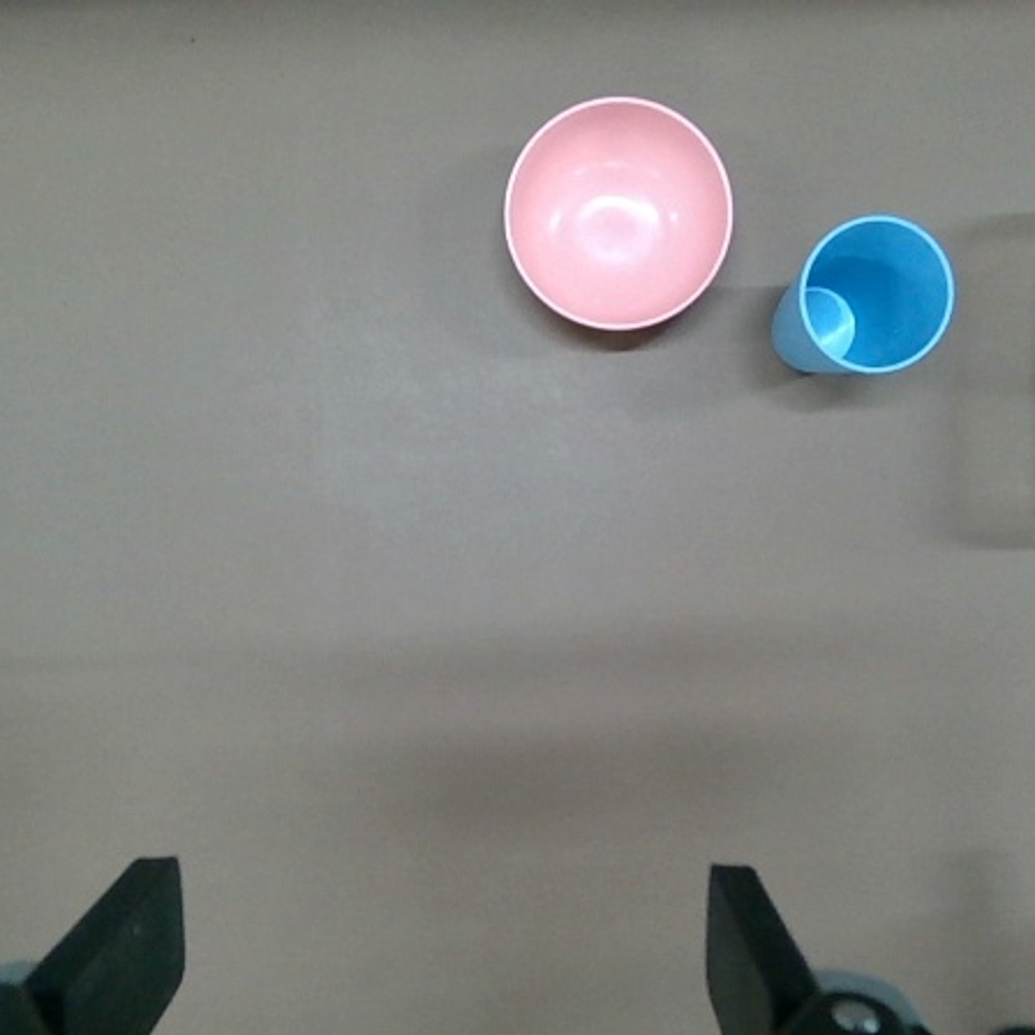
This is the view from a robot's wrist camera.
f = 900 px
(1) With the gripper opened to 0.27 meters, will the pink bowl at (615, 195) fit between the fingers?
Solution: yes
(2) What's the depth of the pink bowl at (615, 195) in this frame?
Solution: 0.565 meters
